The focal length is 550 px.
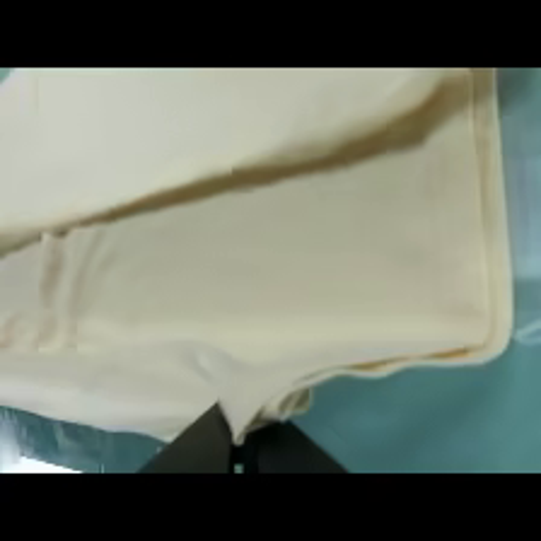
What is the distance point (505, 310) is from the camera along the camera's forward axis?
22.1cm

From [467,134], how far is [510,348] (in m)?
0.09

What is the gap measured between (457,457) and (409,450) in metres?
0.02

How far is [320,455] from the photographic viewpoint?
5.54 inches

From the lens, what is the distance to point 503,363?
0.738ft

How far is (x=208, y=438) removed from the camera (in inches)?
5.90

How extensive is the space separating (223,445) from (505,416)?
14.1 centimetres

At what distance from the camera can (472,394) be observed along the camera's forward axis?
0.23m

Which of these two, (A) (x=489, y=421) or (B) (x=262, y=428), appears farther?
(A) (x=489, y=421)

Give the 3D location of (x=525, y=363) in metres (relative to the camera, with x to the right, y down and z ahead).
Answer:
(0.115, 0.025, 0.220)

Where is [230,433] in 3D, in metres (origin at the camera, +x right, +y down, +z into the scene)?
(-0.001, 0.038, 0.160)

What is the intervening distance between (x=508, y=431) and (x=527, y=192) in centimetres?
9.7

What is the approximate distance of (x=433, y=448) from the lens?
0.25 meters

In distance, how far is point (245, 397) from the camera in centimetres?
18.9

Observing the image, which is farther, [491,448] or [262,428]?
[491,448]

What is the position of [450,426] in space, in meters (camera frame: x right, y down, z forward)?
(0.094, 0.055, 0.243)

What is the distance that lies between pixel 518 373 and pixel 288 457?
13.1cm

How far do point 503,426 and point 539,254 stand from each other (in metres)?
0.07

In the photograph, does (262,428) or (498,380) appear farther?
(498,380)

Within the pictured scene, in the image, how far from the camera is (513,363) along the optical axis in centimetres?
22.3

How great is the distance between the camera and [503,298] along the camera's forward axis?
0.22m
